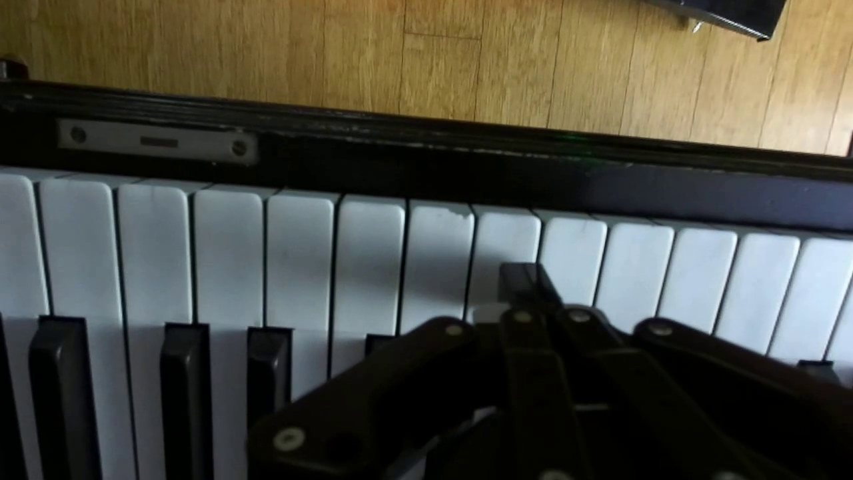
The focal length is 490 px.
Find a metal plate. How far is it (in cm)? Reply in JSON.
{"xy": [159, 141], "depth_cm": 17.2}
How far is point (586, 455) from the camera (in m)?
0.073
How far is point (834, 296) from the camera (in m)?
0.178
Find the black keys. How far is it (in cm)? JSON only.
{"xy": [187, 394], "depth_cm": 16.4}
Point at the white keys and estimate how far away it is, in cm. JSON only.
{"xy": [230, 261], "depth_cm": 16.3}
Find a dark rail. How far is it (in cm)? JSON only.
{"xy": [413, 163], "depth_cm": 17.7}
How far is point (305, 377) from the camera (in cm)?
17.6
